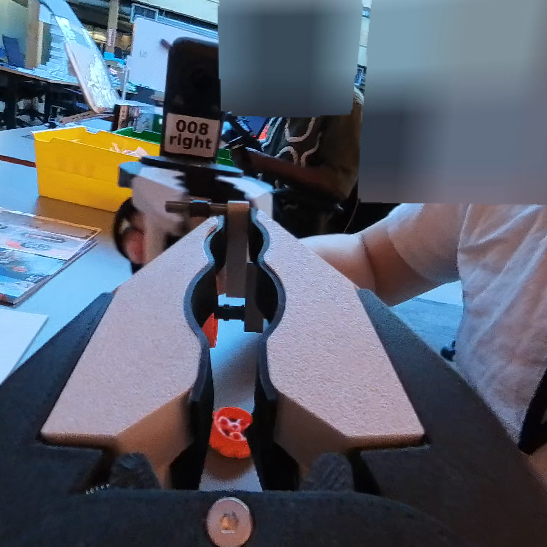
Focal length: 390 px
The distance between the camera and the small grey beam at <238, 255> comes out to 5.6 inches.
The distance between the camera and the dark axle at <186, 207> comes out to 5.9 inches.
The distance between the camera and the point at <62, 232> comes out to 19.7 inches.
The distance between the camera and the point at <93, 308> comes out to 3.5 inches.
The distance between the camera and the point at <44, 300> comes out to 13.9 inches.
